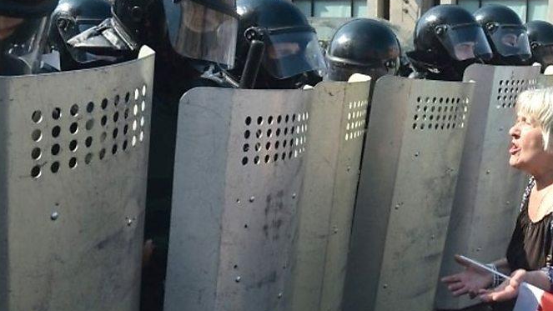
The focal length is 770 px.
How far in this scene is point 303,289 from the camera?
94.9 inches

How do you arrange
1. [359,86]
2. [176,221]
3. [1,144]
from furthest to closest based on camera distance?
1. [359,86]
2. [176,221]
3. [1,144]

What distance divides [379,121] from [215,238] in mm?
1051

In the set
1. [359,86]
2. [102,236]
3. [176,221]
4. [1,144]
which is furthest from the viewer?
[359,86]

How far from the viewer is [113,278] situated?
1.65 metres

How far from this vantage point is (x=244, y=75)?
2.32 meters

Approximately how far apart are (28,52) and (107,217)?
2.44 ft

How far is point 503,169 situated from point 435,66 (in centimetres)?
115

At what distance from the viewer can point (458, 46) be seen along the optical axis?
422cm

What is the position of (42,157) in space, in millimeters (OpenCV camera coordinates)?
(-419, 3, 1420)

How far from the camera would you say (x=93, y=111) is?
5.00 feet

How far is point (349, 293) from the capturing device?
2.92m

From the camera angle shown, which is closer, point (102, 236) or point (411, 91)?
point (102, 236)

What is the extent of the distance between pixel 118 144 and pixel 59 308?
0.34 metres

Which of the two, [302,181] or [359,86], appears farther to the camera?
[359,86]

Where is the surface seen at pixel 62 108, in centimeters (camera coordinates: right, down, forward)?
(-39, -9, 145)

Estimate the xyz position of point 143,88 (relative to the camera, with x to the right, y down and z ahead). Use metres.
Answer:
(-0.28, -0.14, 1.67)

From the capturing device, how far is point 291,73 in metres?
3.13

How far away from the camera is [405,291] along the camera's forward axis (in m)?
2.92

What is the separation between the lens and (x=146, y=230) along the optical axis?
2.26 meters

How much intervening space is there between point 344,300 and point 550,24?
3.81m

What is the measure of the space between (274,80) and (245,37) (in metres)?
0.26
